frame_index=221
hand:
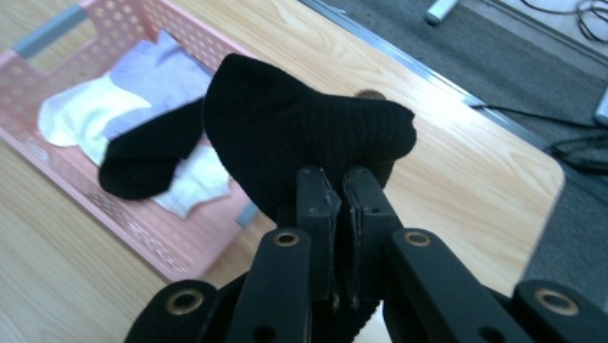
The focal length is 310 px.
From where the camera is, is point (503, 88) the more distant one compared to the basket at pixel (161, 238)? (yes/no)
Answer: yes
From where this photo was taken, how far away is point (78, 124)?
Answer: about 36.4cm
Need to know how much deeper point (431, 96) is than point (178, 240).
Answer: about 8.5cm
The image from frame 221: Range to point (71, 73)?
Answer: about 36.6cm
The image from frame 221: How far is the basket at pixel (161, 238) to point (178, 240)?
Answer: about 1.8cm
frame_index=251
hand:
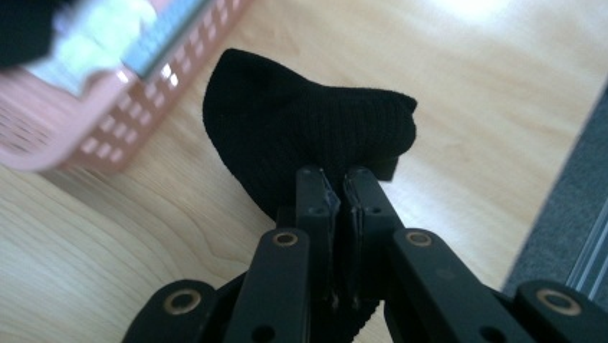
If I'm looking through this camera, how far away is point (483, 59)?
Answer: about 25.4cm
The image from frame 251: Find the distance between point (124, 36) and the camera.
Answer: about 22.3cm
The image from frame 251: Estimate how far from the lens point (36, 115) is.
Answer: about 22.0cm
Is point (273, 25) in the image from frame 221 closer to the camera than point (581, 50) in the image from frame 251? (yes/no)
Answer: no
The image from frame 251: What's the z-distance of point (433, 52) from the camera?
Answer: about 25.1cm
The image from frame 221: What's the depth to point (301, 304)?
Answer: about 5.2cm
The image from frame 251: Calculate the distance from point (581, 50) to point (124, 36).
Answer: about 36.5cm
